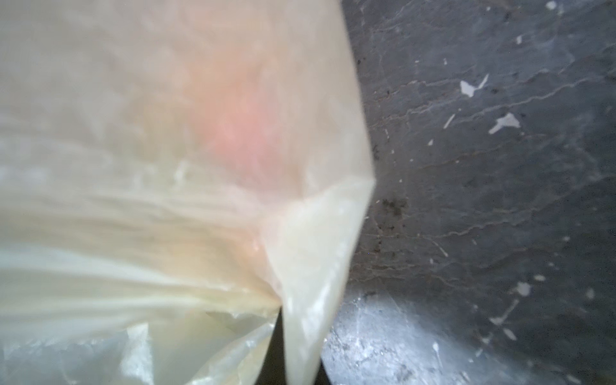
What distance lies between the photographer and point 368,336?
0.132 m

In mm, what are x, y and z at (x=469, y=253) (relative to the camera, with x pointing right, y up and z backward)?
(88, -29, -109)

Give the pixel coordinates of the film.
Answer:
(313, 266)

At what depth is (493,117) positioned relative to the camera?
0.108 metres

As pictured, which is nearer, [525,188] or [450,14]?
[525,188]

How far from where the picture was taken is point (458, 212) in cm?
11.3

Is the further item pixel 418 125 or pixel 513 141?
pixel 418 125

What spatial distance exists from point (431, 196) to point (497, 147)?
1.42 inches

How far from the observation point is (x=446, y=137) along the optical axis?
0.118m

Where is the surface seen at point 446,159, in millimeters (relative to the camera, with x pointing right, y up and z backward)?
(83, 17, -118)

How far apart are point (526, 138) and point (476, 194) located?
31 millimetres

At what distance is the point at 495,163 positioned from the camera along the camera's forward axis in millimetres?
106

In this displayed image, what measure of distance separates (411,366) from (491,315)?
0.048 m

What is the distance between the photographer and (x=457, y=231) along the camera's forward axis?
11.2 centimetres

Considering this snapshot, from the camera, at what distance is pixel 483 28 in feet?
0.372

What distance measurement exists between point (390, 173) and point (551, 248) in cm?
7.3

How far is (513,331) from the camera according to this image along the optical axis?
9.8 centimetres
